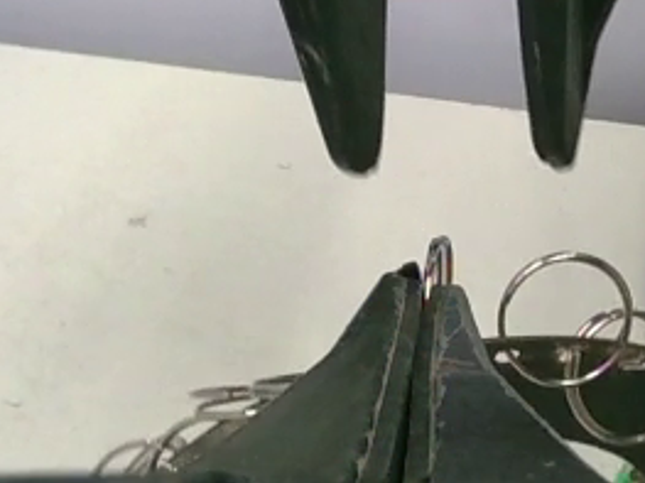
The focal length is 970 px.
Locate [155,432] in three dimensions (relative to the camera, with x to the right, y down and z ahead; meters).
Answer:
(-0.077, 0.090, 0.475)

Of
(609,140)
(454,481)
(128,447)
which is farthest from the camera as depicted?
(609,140)

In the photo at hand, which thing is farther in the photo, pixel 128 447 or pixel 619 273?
pixel 619 273

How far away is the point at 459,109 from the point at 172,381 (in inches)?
12.04

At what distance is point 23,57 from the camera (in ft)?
2.505

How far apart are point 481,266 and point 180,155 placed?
0.222 metres

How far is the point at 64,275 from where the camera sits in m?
0.565

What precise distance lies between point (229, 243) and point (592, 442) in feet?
0.793

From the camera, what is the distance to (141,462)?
458 mm

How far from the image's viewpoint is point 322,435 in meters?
0.088

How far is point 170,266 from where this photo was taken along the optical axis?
56.8cm

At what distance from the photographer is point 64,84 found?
2.400ft

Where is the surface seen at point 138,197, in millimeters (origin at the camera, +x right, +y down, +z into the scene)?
(-112, -28, 620)

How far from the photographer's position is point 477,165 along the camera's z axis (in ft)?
2.081

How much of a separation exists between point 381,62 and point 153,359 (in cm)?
34.1

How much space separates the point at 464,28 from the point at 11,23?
1.270 feet

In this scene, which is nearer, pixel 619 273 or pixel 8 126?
pixel 619 273

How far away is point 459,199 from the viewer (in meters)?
0.606

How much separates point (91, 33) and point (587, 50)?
69.9 centimetres

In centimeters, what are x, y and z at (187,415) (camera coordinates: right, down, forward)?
(-6.3, 8.3, 48.2)

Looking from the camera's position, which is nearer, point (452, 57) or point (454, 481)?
point (454, 481)

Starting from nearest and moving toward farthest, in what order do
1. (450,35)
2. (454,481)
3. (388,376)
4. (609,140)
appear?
(454,481) < (388,376) < (609,140) < (450,35)

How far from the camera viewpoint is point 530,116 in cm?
17.3
